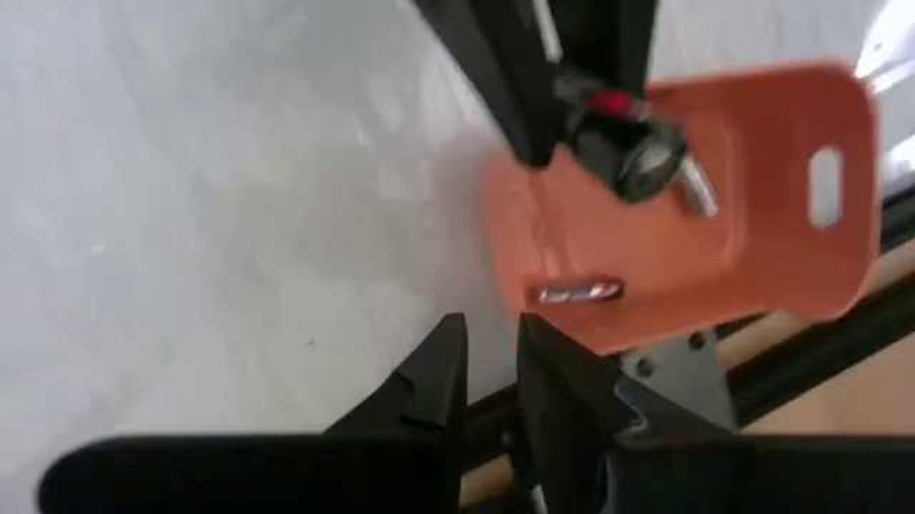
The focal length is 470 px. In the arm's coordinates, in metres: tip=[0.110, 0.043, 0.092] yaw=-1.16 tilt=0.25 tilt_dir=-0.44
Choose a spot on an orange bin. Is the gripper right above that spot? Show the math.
Orange bin: pixel (745, 263)
Where the gripper would land: (433, 254)
Offset right in the picture ~ 0.156 m
Offset up in the picture ~ -0.008 m
Picture right, in the arm's axes = (cos(yaw), sin(yaw)) = (cos(-1.16), sin(-1.16)) = (0.399, -0.917)
Picture up, in the arm's axes = (-sin(yaw), cos(yaw)) = (0.917, 0.399)
Move = offset right * picture right + offset up * picture up = 0.156 * (0.399, -0.917) + (-0.008) * (0.917, 0.399) = (0.055, -0.146) m
Goal = tip + move = (0.110, 0.043) + (0.055, -0.146) = (0.165, -0.103) m
Distance to move = sqrt(0.055**2 + (-0.146)**2) = 0.156 m
Lined up (within 0.02 m)? 0.156 >= 0.02, so no
